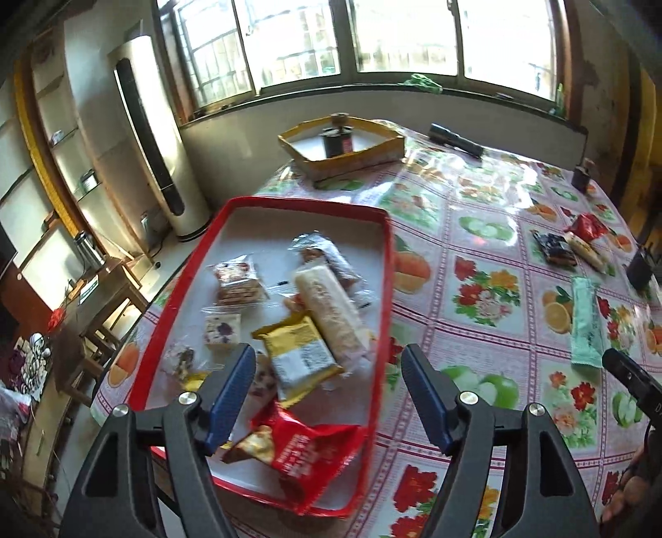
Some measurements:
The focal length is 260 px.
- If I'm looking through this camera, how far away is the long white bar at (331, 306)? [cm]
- 20.1 centimetres
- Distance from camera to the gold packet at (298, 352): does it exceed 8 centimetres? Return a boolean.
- True
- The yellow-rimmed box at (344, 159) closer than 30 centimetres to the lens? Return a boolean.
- False
